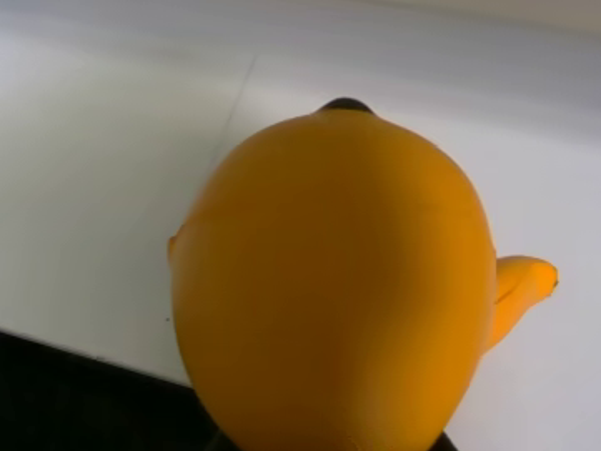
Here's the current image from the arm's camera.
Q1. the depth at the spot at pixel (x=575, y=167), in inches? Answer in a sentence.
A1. The depth of the spot at pixel (x=575, y=167) is 8.9 inches.

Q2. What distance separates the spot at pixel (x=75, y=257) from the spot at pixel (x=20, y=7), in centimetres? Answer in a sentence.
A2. Measured in 3D, the distance from the spot at pixel (x=75, y=257) to the spot at pixel (x=20, y=7) is 16.2 centimetres.

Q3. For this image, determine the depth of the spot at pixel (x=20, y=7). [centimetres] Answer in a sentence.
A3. Measured from the camera, the spot at pixel (x=20, y=7) is 29.2 centimetres away.

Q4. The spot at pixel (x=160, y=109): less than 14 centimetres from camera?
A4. No.

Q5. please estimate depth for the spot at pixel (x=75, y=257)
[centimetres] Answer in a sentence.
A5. In camera coordinates, the spot at pixel (x=75, y=257) has a depth of 21.8 centimetres.

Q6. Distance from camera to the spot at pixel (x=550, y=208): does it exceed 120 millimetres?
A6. Yes.

